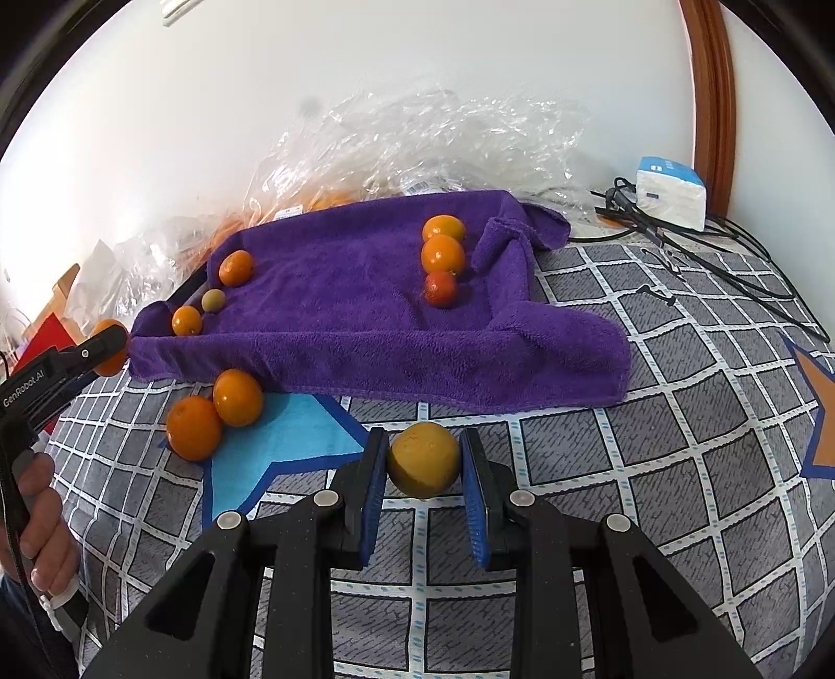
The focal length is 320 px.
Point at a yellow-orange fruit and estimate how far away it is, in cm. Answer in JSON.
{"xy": [424, 460], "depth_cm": 10.2}
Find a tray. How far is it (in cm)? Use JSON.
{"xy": [366, 314], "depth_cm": 21.1}
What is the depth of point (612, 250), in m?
0.220
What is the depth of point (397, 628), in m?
0.085
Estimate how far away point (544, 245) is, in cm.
22.6
